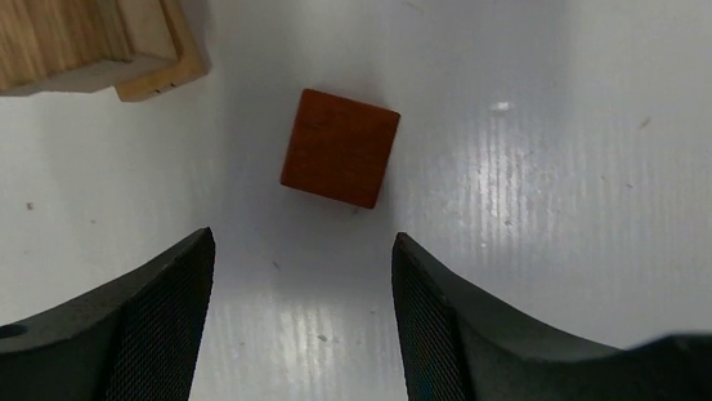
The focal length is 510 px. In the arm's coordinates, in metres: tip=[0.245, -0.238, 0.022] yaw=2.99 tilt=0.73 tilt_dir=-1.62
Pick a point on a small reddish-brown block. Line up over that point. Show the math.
Small reddish-brown block: pixel (343, 137)
Where the gripper would land: (307, 227)
Offset right in the picture ~ 0.012 m
Offset up in the picture ~ 0.031 m
Picture right, in the arm's axes = (cos(yaw), sin(yaw)) = (cos(2.99), sin(2.99)) = (-0.989, 0.151)
Picture up, in the arm's axes = (-sin(yaw), cos(yaw)) = (-0.151, -0.989)
Move = offset right * picture right + offset up * picture up = 0.012 * (-0.989, 0.151) + 0.031 * (-0.151, -0.989) = (-0.017, -0.029) m
Target = tip + move = (0.245, -0.238) + (-0.017, -0.029) = (0.228, -0.267) m
Length of the move = sqrt((-0.017)**2 + (-0.029)**2) = 0.034 m
Lined up before moving (within 0.02 m)? 0.034 >= 0.02, so no
